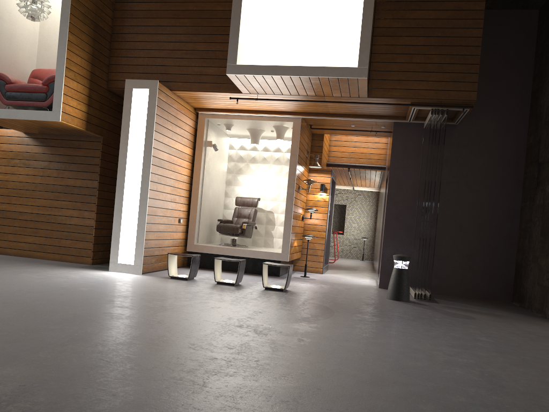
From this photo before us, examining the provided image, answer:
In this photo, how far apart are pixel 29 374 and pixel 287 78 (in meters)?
5.30

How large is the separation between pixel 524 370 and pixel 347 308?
2.52m

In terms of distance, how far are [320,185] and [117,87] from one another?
4.60m

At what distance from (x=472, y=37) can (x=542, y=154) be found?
2.11m

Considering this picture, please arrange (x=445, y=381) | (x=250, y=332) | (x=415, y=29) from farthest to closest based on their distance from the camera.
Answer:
(x=415, y=29)
(x=250, y=332)
(x=445, y=381)

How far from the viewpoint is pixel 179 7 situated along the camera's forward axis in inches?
314

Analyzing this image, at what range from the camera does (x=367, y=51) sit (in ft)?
21.1

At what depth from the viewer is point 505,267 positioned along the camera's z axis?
8.25 metres

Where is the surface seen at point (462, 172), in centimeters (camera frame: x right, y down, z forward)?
(333, -101, 840)

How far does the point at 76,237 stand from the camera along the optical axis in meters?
8.29

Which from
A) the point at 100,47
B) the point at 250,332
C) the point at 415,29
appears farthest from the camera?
the point at 100,47

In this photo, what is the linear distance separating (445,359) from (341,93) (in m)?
4.62

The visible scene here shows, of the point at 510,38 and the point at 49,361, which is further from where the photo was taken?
the point at 510,38

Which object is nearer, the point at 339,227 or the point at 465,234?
the point at 465,234

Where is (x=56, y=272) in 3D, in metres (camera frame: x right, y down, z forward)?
(-3.19, 0.62, 6.93)

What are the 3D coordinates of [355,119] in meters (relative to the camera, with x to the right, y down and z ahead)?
(1.46, -1.98, 8.53)

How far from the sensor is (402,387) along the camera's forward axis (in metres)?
3.03

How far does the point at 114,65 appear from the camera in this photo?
26.8ft

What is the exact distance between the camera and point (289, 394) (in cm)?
272

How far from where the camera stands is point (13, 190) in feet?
28.0

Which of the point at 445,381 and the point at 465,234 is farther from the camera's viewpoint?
the point at 465,234

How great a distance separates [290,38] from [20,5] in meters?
4.37

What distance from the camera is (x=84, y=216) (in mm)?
8261
